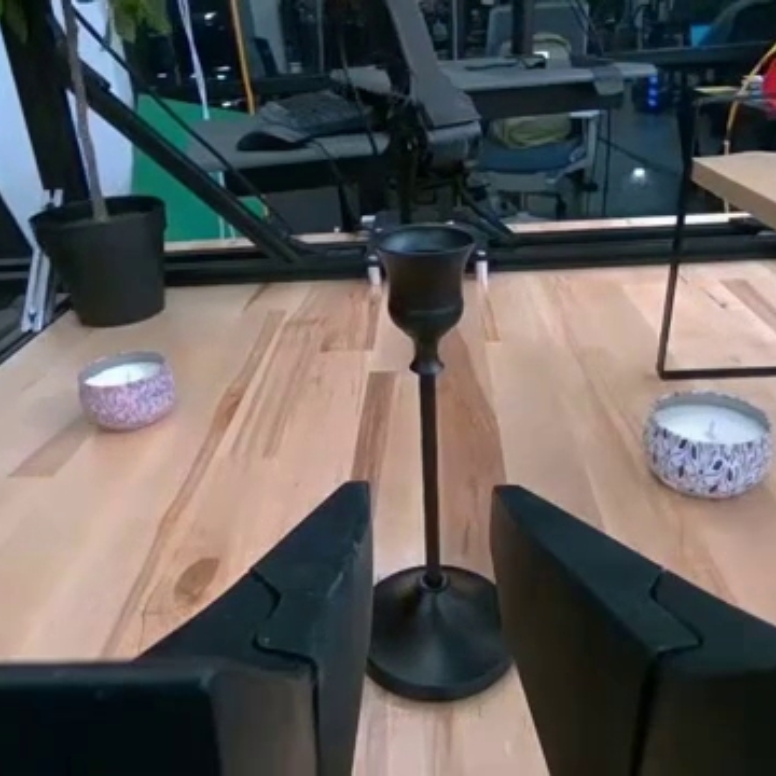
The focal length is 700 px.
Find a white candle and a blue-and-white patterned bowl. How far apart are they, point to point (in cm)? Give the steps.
White candle: at (701, 421), depth ≈ 37.3 cm
Blue-and-white patterned bowl: at (712, 470), depth ≈ 34.7 cm
Difference across the image ≈ 2.4 cm
Depth difference = 37.3 - 34.7 = 2.6 cm
Straight-line distance = √(difference across the image² + depth difference²) = √(2.4² + 2.6²) = 3.5 cm
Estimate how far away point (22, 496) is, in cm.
40.8
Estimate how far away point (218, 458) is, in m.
0.432
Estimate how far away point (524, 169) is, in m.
2.954
